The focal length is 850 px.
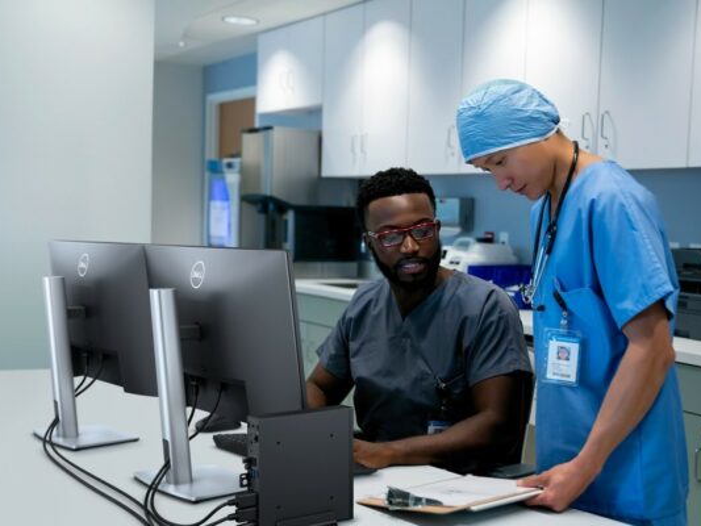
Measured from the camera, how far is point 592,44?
3.40 metres

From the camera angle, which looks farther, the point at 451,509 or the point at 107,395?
the point at 107,395

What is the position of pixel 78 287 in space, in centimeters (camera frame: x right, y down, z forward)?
(-64, 6, 202)

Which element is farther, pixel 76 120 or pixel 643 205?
pixel 76 120

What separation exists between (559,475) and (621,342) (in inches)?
10.8

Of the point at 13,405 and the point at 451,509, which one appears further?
the point at 13,405

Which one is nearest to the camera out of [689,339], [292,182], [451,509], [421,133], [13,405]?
[451,509]

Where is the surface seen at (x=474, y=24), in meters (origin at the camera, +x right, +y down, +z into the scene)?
(0.58, -1.12, 4.01)

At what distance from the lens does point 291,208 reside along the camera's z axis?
4.98 meters

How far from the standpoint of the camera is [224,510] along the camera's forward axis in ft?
4.87

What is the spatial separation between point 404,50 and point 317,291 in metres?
1.34

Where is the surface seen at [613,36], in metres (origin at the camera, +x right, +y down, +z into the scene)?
(1.03, -0.89, 3.31)

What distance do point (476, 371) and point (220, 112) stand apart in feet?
19.3

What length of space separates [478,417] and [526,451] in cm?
143

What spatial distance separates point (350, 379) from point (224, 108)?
5.55m

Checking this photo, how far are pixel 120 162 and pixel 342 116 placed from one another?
1.78 m

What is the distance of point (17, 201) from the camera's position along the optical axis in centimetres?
328

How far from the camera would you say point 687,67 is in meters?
3.04

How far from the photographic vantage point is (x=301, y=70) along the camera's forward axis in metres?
5.28

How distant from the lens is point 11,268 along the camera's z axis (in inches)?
129

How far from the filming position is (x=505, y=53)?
3817 millimetres

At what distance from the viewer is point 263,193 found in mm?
5295

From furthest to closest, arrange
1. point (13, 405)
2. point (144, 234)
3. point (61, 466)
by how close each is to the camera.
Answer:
point (144, 234) → point (13, 405) → point (61, 466)
